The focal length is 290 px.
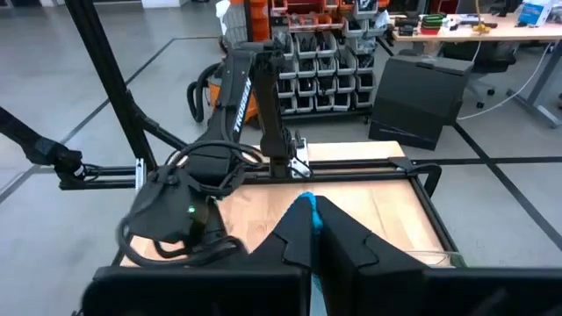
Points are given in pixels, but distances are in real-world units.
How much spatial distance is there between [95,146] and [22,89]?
1910 millimetres

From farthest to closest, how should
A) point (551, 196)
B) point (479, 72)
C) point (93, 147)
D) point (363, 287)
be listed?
point (479, 72) > point (93, 147) > point (551, 196) > point (363, 287)

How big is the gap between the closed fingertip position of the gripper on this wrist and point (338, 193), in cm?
68.3

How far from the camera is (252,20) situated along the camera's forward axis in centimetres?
241.6

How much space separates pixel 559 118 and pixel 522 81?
82.1cm

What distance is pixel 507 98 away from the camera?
2832mm

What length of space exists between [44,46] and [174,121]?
12.438 feet

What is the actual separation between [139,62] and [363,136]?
3.294 metres

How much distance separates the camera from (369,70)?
2312 mm

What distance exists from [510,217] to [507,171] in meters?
0.480

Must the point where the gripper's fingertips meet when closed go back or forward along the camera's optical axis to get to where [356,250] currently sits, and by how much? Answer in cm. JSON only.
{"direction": "back", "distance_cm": 4.5}

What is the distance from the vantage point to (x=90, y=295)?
36 millimetres

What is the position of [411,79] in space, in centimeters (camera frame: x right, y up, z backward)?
(92.4, 57.1, -200.6)

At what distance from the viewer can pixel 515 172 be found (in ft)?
6.703

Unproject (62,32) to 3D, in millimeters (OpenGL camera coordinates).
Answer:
(-4069, 2380, -5227)

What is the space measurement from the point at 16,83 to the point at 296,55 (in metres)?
3.679

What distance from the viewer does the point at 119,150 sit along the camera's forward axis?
7.712 ft

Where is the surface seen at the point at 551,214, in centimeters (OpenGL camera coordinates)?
(167.8, -34.0, -174.5)

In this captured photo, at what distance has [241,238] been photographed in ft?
2.207

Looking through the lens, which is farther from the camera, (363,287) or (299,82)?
(299,82)

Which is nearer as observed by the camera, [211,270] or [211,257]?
[211,270]

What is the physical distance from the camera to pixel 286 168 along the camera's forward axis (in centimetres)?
79.8

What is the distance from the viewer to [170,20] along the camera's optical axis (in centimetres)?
522.3

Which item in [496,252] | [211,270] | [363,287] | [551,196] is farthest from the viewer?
[551,196]

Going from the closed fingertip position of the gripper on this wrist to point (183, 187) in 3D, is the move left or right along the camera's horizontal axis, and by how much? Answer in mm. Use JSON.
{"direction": "left", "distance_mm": 112}

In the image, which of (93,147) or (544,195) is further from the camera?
(93,147)

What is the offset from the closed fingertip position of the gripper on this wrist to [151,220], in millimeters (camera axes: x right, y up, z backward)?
(-139, -42, -170)
